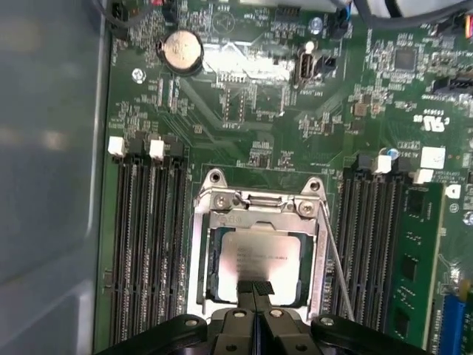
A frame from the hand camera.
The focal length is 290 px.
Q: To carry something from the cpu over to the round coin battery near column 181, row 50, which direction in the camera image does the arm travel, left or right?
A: left
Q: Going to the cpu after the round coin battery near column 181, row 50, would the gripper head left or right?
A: right
